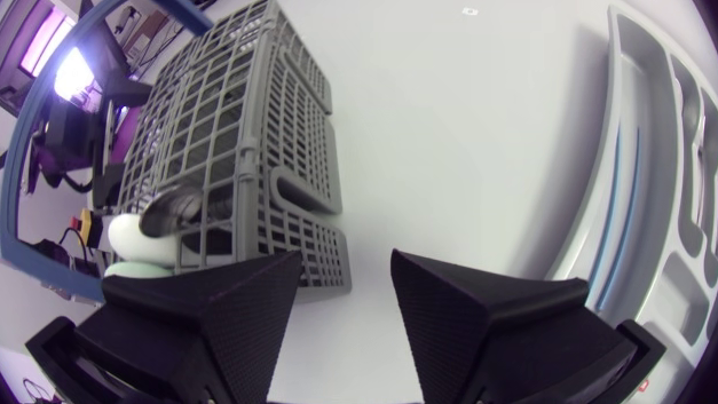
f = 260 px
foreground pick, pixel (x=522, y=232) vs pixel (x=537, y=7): pixel (x=522, y=232)
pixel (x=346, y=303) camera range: 18.6 centimetres
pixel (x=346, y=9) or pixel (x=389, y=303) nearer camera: pixel (x=389, y=303)
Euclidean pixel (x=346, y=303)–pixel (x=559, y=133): 22.2 centimetres
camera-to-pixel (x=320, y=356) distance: 17.8 centimetres
